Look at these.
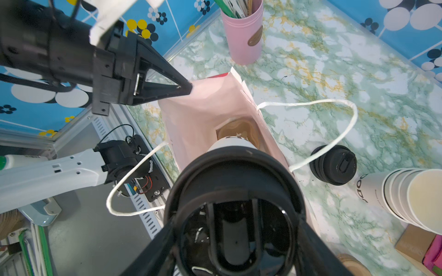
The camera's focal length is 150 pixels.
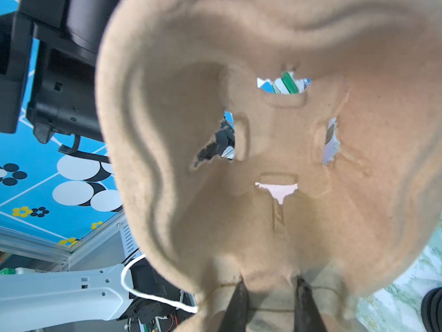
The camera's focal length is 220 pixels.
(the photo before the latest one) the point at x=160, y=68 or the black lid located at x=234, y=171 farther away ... The point at x=160, y=68
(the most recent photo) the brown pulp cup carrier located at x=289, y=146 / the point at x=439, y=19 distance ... 0.07 m
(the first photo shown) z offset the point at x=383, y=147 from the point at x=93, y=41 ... 0.25 m
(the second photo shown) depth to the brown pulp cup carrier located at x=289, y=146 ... 0.10 m
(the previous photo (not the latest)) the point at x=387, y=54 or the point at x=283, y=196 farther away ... The point at x=387, y=54
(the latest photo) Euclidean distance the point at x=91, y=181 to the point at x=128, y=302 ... 0.35 m
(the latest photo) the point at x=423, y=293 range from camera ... 0.31 m
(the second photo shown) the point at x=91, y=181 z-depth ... 0.64 m
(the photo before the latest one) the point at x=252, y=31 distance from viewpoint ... 0.38 m
